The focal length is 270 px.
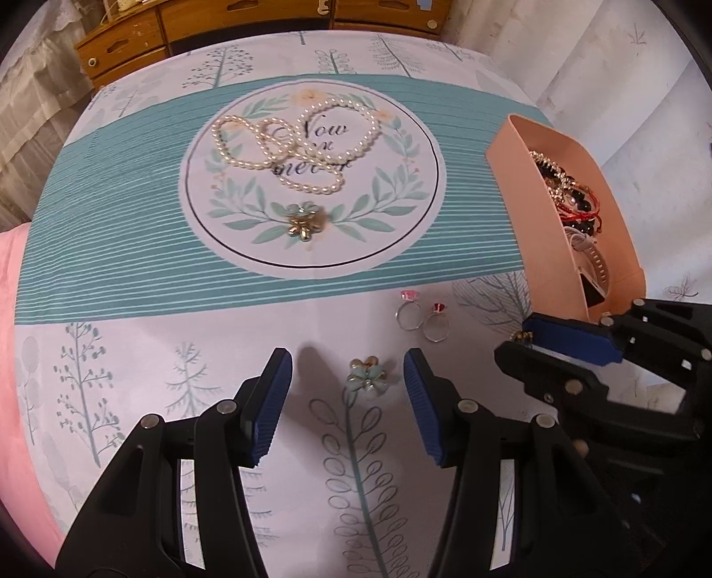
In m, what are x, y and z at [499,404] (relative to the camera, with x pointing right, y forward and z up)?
(0.097, 0.143, -0.081)

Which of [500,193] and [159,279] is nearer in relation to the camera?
[159,279]

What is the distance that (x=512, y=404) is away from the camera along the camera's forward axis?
14.3 centimetres

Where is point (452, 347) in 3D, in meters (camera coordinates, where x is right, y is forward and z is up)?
(0.062, 0.152, -0.041)

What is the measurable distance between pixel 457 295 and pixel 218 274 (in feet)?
0.485

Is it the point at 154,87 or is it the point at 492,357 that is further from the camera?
the point at 154,87

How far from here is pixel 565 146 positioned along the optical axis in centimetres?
19.2

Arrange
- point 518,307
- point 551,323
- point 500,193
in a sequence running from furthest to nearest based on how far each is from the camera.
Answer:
point 500,193 > point 518,307 > point 551,323

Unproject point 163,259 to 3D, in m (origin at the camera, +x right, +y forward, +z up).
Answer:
(-0.122, 0.150, 0.013)

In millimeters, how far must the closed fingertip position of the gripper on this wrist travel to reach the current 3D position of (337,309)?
29

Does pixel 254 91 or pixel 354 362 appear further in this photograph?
pixel 254 91

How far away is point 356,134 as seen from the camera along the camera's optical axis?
0.197 metres

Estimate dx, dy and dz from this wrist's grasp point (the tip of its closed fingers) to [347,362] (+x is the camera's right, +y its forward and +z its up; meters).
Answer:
(-0.001, 0.013, -0.010)

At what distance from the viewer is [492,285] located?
16.8 cm

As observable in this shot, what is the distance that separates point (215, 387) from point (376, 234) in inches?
5.26

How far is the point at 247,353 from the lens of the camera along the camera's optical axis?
139 millimetres

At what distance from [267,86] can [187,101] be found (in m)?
0.088

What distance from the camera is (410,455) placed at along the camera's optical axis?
0.130 meters

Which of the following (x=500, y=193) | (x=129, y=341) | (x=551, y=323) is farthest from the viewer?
(x=500, y=193)

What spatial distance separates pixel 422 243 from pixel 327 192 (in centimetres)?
7.1

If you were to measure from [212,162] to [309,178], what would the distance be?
0.079 metres

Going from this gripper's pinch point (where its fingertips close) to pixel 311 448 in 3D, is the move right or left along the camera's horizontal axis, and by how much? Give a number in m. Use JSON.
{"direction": "left", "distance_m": 0.020}

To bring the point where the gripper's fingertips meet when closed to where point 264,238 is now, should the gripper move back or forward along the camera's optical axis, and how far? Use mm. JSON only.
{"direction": "forward", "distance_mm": 31}

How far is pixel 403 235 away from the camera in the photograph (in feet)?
0.565

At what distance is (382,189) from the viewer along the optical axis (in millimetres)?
182

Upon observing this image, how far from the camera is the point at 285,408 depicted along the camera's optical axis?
13.2 cm

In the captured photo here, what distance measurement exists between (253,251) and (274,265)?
16 millimetres
